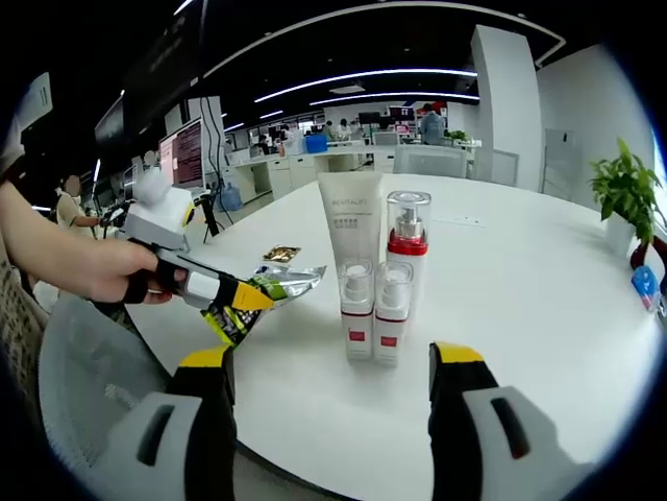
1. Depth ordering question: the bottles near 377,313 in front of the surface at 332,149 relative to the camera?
Yes
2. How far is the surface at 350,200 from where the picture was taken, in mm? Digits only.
192
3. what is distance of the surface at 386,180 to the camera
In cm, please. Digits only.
94.2
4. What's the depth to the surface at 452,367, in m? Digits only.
0.074
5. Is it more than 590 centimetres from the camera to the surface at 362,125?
No
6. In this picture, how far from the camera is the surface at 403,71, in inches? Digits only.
124.0
